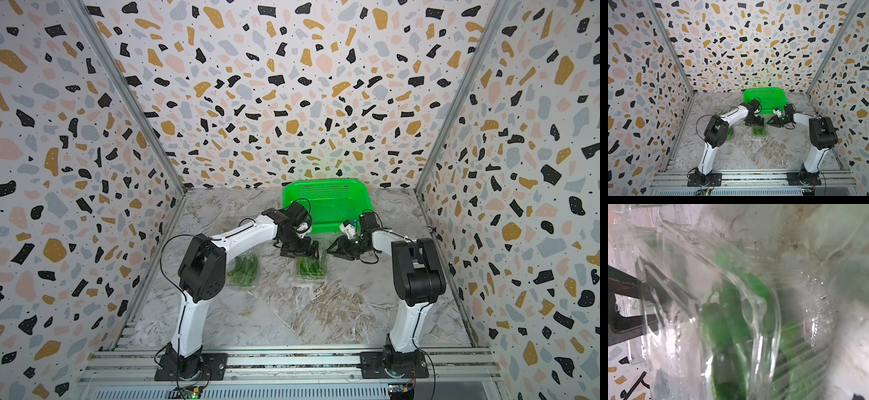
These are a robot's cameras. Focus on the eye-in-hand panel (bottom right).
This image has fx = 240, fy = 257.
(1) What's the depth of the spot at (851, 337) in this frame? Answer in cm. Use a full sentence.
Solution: In this image, the depth of the spot at (851, 337) is roughly 11.6 centimeters.
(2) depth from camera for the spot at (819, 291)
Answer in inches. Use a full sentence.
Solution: The range from the camera to the spot at (819, 291) is 5.1 inches.
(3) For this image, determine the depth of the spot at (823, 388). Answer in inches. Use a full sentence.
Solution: The distance between the lens and the spot at (823, 388) is 5.7 inches.
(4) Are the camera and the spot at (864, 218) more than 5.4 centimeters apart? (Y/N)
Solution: Y
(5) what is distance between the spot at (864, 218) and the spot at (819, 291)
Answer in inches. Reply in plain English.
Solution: Straight-line distance, the spot at (864, 218) to the spot at (819, 291): 1.8 inches.
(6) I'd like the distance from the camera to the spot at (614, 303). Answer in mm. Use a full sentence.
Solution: The distance between the lens and the spot at (614, 303) is 206 millimeters.
